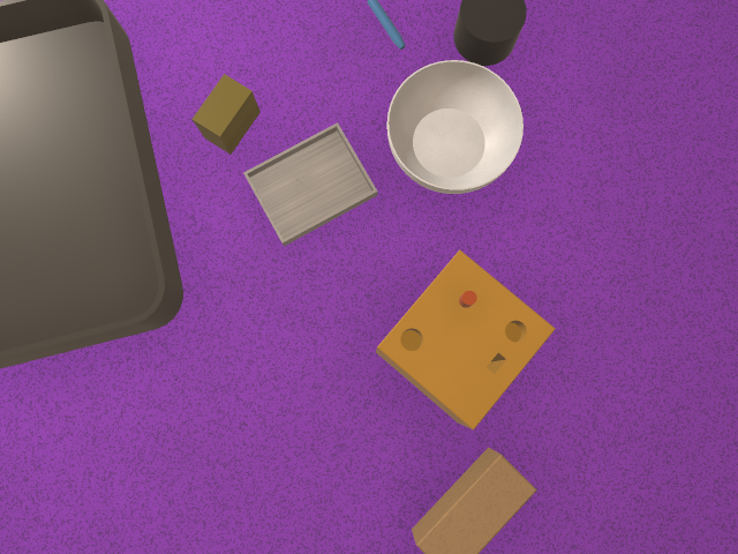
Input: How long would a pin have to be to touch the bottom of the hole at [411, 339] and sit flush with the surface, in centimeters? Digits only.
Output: 1.2
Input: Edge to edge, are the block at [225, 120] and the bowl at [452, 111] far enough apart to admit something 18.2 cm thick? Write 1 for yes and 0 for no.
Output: 0
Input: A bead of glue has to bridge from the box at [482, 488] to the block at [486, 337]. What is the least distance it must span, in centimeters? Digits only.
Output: 2.3
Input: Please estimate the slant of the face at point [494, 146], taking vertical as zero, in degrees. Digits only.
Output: 49
